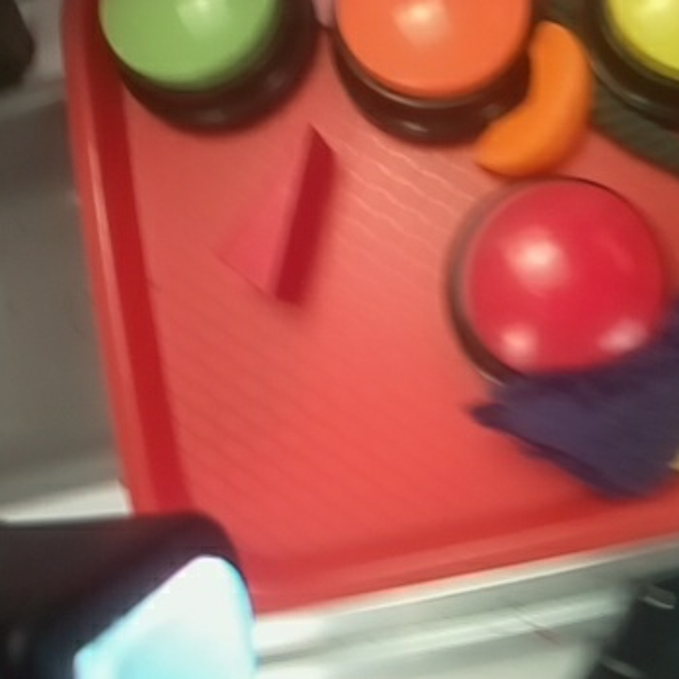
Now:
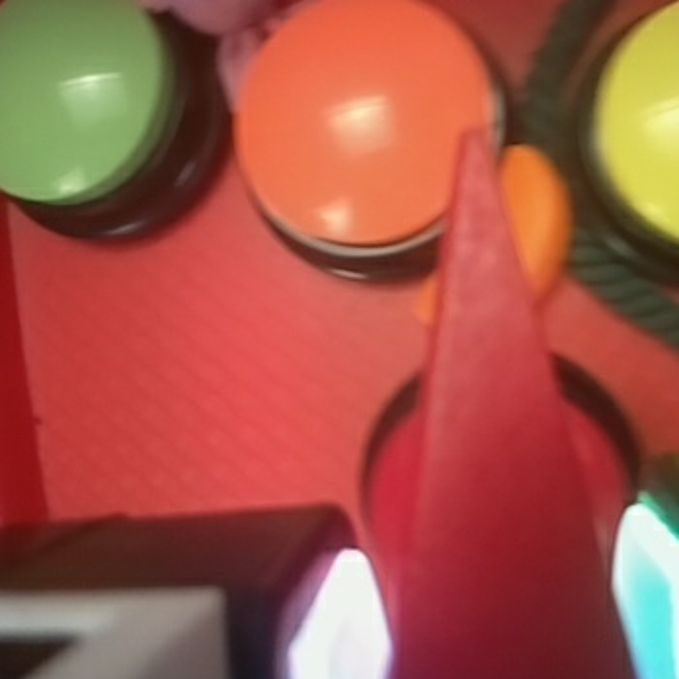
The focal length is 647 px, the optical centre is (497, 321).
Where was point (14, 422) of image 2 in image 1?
[131, 284]
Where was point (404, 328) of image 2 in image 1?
[467, 172]
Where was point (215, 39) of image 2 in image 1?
out of view
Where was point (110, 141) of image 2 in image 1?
[232, 32]
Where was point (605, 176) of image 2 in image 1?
[619, 33]
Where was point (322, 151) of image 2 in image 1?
[406, 24]
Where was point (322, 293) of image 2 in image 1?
[396, 158]
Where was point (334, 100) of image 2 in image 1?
out of view
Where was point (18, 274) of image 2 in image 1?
[131, 166]
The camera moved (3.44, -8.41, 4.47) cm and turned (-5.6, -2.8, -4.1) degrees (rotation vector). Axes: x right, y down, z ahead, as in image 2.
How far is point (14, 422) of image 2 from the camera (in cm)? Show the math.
Same point in image 1: (131, 284)
Lens distortion: too large to triangulate
Depth by eye ~ 21.0 cm
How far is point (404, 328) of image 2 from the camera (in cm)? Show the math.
Same point in image 1: (467, 172)
Lens distortion: small
Without the rotation = (467, 172) rotated by (5.6, 2.8, 4.1) degrees = (512, 103)
Disparity in y = 103 - 328 = -225 px
Pixels from centre = 103 - 321 = -218 px
Depth = (focal length * move down - pixels from centre * move ahead) / disparity = (647 * (-8.41) - (-218) * 4.47) / (-225) = (-5441.27 - (-974.46)) / (-225) = -4466.81 / (-225) = 19.9 cm
